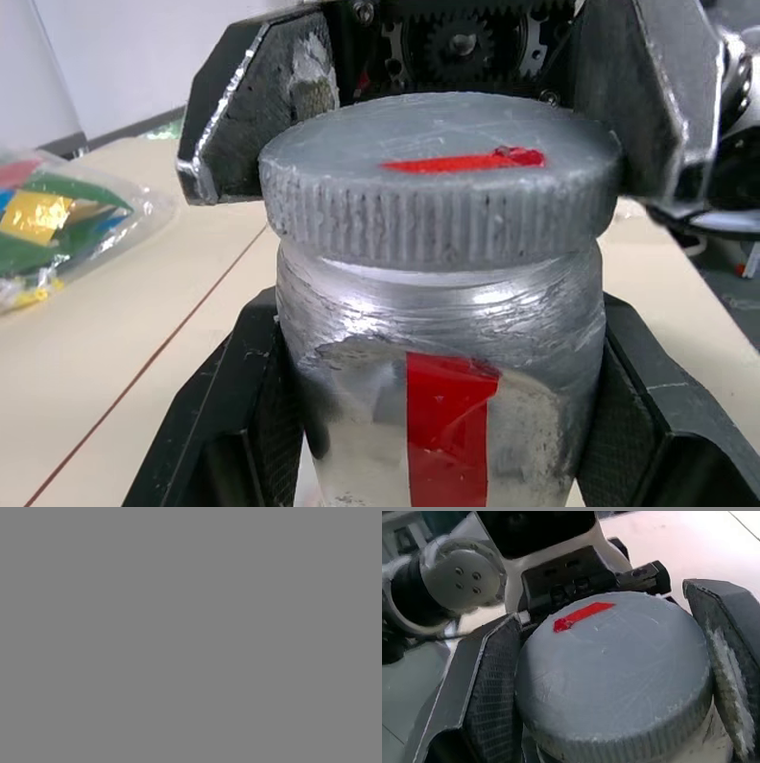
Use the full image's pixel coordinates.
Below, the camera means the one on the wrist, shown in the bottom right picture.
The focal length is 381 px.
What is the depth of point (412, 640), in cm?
30.9
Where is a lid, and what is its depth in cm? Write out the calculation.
Position in the image: (616, 676)
Edges: (516, 680), (712, 680)
Span in the image = 712 − 516 = 196 px
True span ≈ 4.3 cm
Distance = focal length × true span ÷ span in the image = 381 × 4.3 ÷ 196 = 8.4 cm
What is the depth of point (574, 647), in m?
0.095
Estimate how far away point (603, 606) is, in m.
0.106
